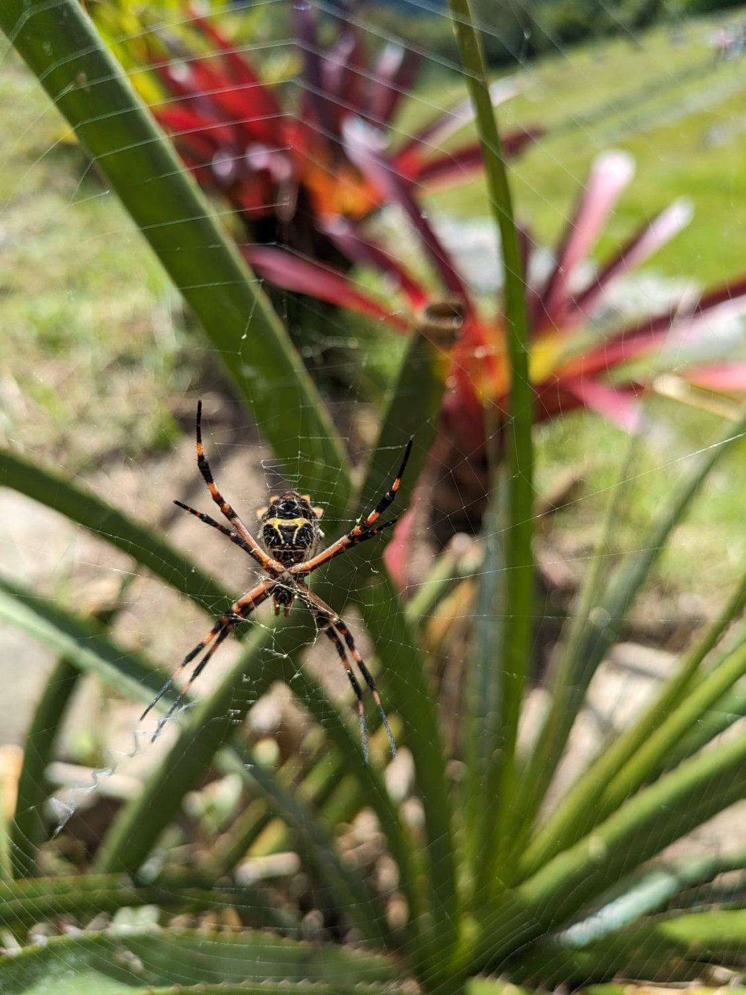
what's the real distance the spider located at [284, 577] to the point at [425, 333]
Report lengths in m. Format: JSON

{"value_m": 0.060}

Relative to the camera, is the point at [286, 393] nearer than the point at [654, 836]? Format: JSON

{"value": true}

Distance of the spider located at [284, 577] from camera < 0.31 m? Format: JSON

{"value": true}

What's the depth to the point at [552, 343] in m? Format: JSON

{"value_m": 0.186}

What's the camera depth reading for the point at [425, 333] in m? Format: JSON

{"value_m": 0.096}

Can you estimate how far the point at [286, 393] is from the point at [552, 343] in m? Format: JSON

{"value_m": 0.099}

